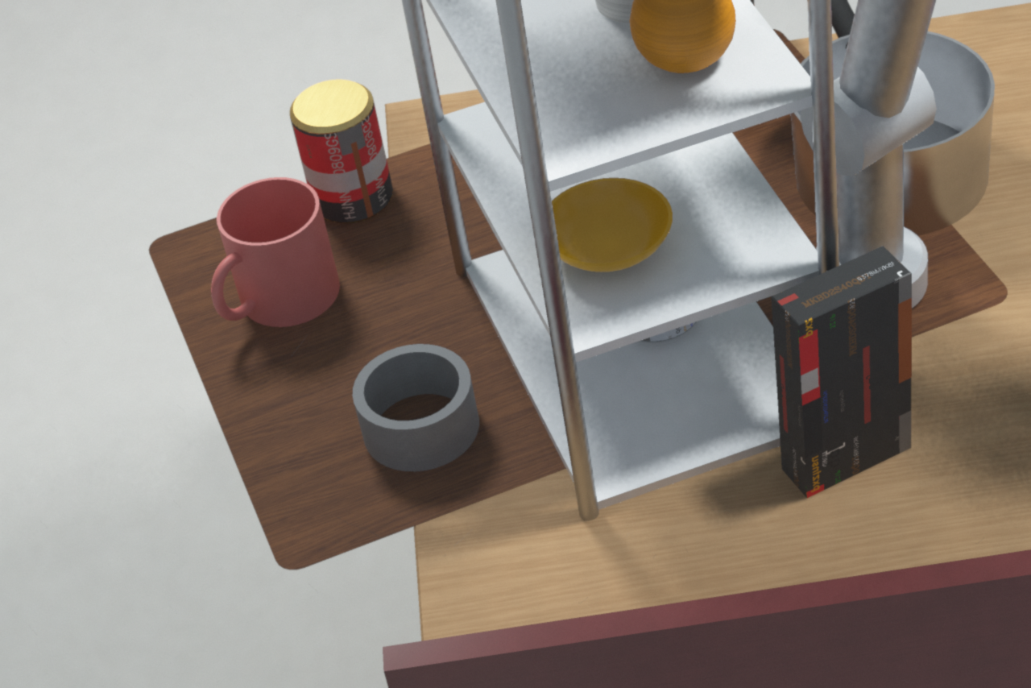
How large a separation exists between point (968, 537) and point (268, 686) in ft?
3.270

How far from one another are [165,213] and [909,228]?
1.406 metres

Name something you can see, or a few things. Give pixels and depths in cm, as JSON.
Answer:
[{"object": "bowl", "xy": [610, 223], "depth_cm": 158.2}]

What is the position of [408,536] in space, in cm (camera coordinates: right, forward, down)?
(-12.3, 243.6, 22.2)

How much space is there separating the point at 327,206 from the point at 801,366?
0.549m

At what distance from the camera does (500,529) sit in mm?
1607

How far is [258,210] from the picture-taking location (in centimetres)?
181.7

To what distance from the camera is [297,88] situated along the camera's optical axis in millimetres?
3088

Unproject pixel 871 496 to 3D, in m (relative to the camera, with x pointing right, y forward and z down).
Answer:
(0.266, 1.583, 0.114)

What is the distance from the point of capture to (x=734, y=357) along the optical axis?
5.558 ft

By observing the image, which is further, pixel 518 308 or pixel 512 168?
pixel 518 308

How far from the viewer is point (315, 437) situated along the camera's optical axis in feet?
5.585

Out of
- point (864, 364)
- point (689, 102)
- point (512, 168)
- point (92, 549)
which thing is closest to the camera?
point (689, 102)

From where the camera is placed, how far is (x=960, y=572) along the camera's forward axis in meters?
1.356

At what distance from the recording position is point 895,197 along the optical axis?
5.430ft

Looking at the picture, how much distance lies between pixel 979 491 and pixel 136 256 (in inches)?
61.47

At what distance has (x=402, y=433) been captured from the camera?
1633 mm

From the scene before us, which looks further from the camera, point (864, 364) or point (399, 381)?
point (399, 381)
